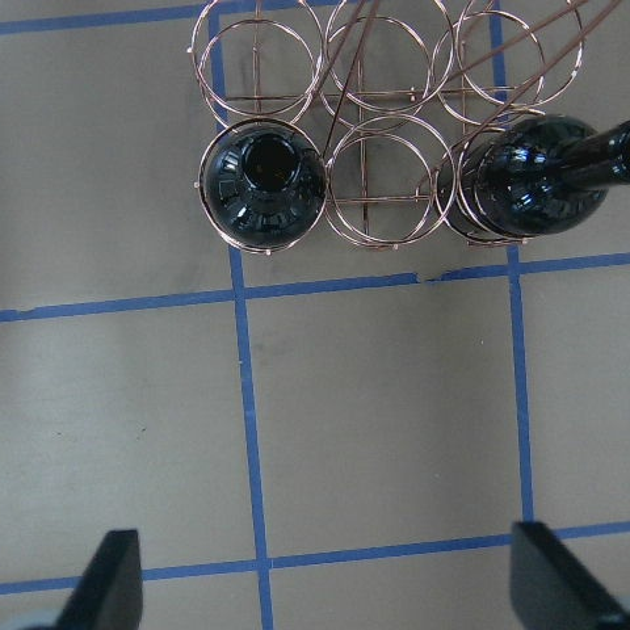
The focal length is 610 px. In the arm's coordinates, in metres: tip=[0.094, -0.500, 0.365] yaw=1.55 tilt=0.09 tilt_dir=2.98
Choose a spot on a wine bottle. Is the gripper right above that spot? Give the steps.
Wine bottle: pixel (540, 177)
Where the gripper would land: (286, 378)
Offset right in the image: about 0.141 m
Offset up in the image: about 0.133 m
Image right, in the arm's axes = (cos(yaw), sin(yaw)) = (cos(1.55), sin(1.55)) = (0.021, 1.000)
Image up, in the arm's axes = (-sin(yaw), cos(yaw)) = (-1.000, 0.021)
Move = offset right * image right + offset up * image up = 0.141 * (0.021, 1.000) + 0.133 * (-1.000, 0.021) = (-0.130, 0.144) m
New position = tip + move = (0.094, -0.500) + (-0.130, 0.144) = (-0.036, -0.356) m
Length of the move = sqrt((-0.130)^2 + 0.144^2) = 0.194 m
Lined up (within 0.02 m)? 0.194 >= 0.02, so no
